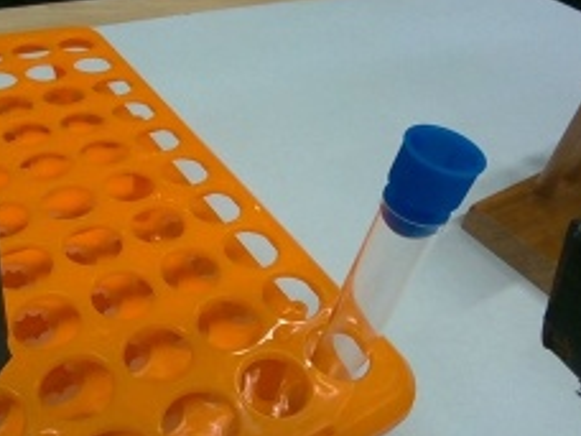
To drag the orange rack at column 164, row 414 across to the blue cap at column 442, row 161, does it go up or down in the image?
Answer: Up
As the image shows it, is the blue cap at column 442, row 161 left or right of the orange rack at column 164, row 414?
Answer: Right
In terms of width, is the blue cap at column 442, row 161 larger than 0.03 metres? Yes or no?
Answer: No
